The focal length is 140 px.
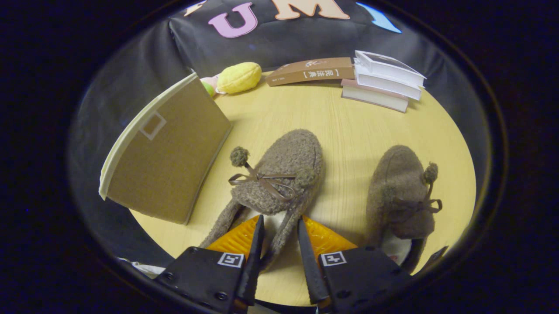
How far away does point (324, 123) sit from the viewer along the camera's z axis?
269 mm

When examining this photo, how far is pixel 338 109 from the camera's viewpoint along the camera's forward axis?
0.280 metres

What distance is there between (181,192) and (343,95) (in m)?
0.424

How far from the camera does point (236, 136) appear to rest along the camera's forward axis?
1.027 feet

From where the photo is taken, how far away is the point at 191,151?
221 millimetres

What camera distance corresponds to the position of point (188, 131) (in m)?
0.209

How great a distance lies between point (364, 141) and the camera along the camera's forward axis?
22.5 centimetres

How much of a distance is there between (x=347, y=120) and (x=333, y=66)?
0.655 feet

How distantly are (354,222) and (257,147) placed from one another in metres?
0.226

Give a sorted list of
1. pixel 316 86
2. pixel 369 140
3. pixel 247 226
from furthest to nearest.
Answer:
pixel 316 86, pixel 369 140, pixel 247 226

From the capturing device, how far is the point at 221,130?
0.968 ft

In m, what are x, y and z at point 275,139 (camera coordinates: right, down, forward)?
(-0.014, -0.052, 0.278)

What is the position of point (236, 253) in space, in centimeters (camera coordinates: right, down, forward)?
(-3.2, 7.1, 7.5)

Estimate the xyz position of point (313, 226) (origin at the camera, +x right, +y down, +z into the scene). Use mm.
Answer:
(29, 69, 122)

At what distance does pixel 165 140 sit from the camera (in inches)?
6.44

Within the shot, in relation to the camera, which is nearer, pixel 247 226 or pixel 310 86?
pixel 247 226

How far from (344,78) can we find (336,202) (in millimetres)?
346

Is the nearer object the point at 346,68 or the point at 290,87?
the point at 346,68

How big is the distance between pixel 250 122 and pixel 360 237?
34.5 centimetres

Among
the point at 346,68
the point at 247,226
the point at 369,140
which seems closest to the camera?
the point at 247,226

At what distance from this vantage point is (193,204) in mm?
230

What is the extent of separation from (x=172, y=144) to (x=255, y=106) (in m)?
0.255

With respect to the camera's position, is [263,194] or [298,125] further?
[298,125]
